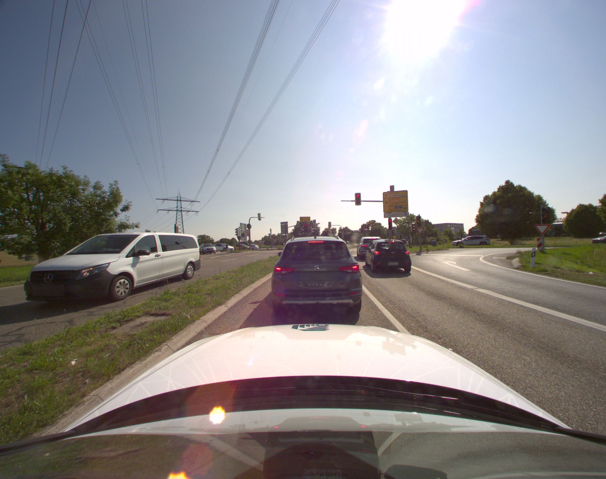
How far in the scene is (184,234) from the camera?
9082 millimetres

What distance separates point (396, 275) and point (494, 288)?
3.11 m

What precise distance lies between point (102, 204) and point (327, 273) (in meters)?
16.2

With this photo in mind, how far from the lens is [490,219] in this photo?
37586 mm

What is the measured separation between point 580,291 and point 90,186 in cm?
2110

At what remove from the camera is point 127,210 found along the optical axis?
542 inches

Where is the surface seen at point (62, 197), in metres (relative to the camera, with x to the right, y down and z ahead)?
(-12.27, -2.01, 11.37)

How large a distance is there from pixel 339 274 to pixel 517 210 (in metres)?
44.3

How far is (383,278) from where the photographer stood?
8.40 meters

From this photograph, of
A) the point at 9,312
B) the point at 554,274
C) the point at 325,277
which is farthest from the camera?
the point at 554,274

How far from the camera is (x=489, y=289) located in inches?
253

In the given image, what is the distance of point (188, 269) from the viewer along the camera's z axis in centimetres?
904

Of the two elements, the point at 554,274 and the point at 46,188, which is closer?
the point at 554,274

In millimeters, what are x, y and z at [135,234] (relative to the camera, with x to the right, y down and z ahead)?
(-5663, -133, 7481)

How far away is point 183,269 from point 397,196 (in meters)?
21.8

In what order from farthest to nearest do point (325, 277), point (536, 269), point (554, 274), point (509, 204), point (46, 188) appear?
1. point (509, 204)
2. point (46, 188)
3. point (536, 269)
4. point (554, 274)
5. point (325, 277)

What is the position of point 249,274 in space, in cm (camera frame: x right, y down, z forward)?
(-224, 142, 888)

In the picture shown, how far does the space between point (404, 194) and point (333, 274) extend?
22.6 meters

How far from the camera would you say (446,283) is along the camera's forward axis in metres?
7.47

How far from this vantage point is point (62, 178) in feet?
36.6

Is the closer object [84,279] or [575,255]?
[84,279]

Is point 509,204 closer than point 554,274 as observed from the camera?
No

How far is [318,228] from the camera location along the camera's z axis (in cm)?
7072
